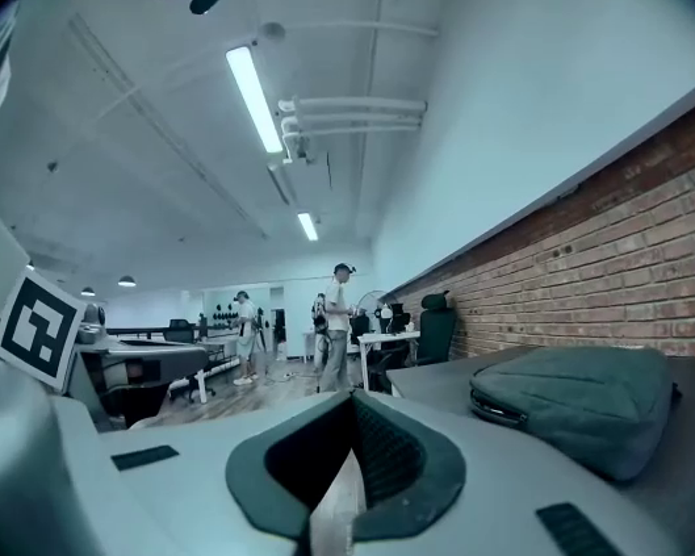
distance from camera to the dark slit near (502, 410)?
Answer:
261 millimetres.
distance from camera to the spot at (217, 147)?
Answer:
2124 millimetres.
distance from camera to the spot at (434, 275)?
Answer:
1968 millimetres.
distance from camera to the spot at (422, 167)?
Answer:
1701 millimetres.
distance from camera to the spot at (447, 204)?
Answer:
1358 millimetres.
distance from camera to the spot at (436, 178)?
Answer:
1457 millimetres.
